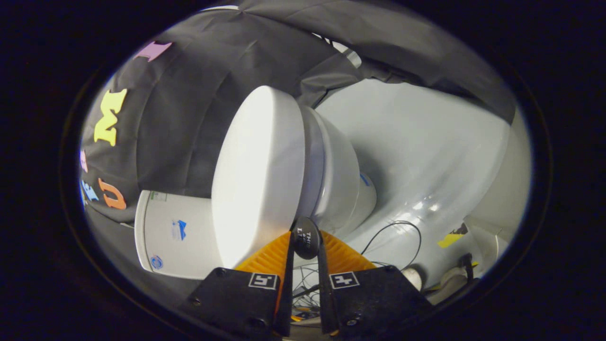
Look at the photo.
camera range to the glossy pale floor seen at 426,156: 33.4 cm
distance camera to the surface at 405,164: 38.0 cm
more distant: the surface at 429,154 or the surface at 229,108: The surface at 229,108
